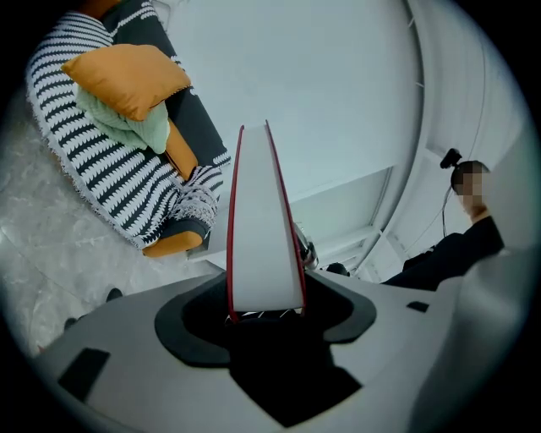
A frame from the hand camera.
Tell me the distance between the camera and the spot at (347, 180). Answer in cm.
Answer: 122.1 cm
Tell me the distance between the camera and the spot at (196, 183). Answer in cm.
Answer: 62.7 cm
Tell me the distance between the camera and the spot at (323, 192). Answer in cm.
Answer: 143.6 cm
